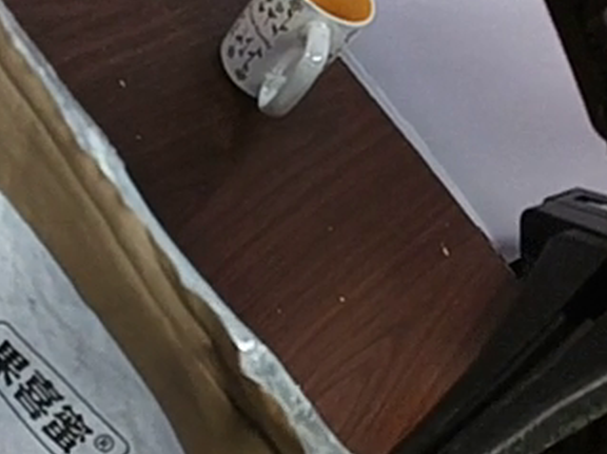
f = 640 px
Need the closer of the spot at (217,382) and the spot at (313,147) to the camera.

spot at (217,382)

What's the depth of the spot at (465,434) in this frame? In centimetres, please. Leave out the unit.

12.0

How far off is the spot at (181,114) from whoever took this picture? In centimetres, please. Leave out the unit.

50.6

What depth does the camera see the spot at (478,86) at? In centimetres, please. Leave out the unit.

63.2

